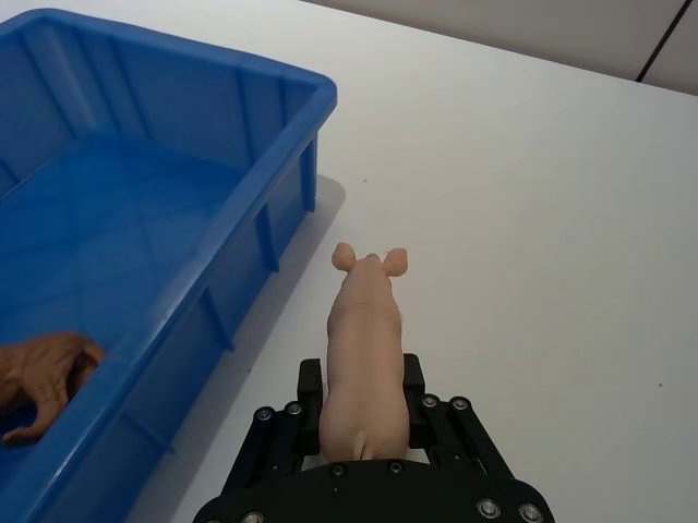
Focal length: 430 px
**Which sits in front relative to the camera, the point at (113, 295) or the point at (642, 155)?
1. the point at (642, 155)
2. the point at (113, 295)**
2.

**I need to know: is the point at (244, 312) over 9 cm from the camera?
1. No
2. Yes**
2.

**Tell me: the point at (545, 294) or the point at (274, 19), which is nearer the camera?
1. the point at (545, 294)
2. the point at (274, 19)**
1.

